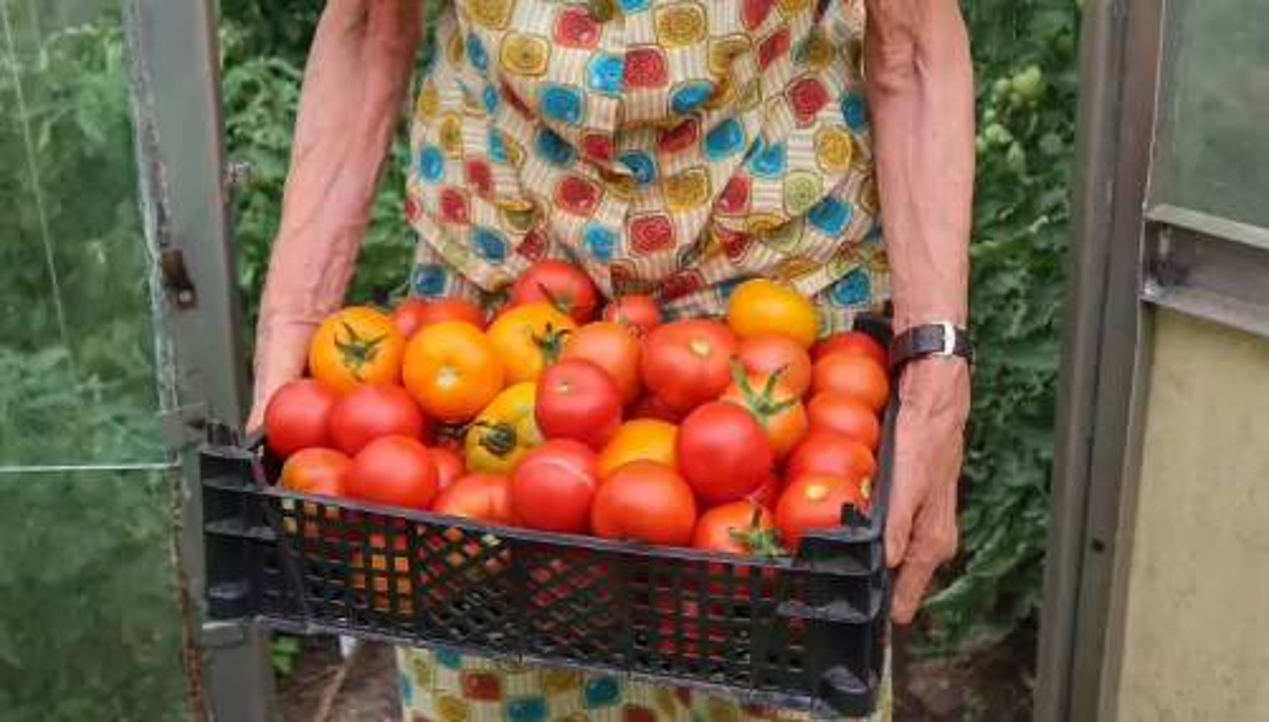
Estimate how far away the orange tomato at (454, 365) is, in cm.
150.3
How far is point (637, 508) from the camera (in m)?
1.30
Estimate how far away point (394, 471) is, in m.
1.38
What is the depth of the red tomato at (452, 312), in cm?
164.0
